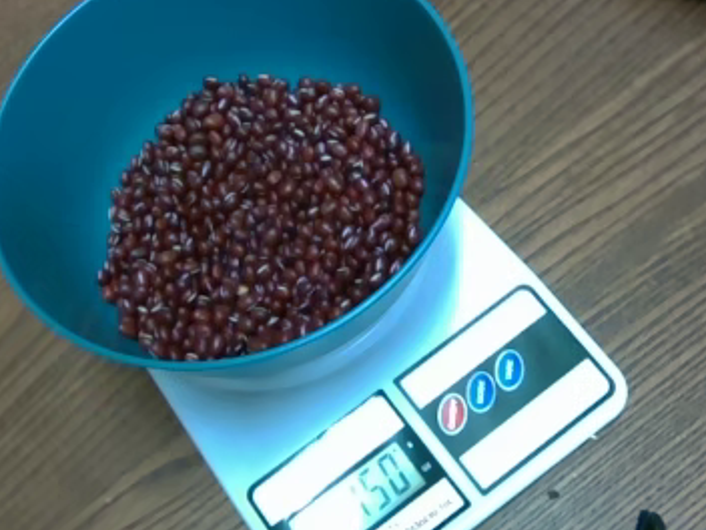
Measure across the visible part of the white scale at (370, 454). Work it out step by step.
Real span ~ 15.2 cm
Opposite edges: (237, 507), (553, 296)
Apparent span = sqrt((553 - 237)**2 + (507 - 296)**2) = 380 px
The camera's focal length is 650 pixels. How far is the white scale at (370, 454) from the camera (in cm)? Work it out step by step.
Distance = focal length * real span / apparent span = 650 * 15.2 / 380 = 26.0 cm
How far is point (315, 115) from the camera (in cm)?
27.2
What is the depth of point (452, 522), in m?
0.245
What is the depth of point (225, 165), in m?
0.273
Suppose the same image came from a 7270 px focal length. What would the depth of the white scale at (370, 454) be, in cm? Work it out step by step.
Distance = focal length * real span / apparent span = 7270 * 15.2 / 380 = 290.8 cm
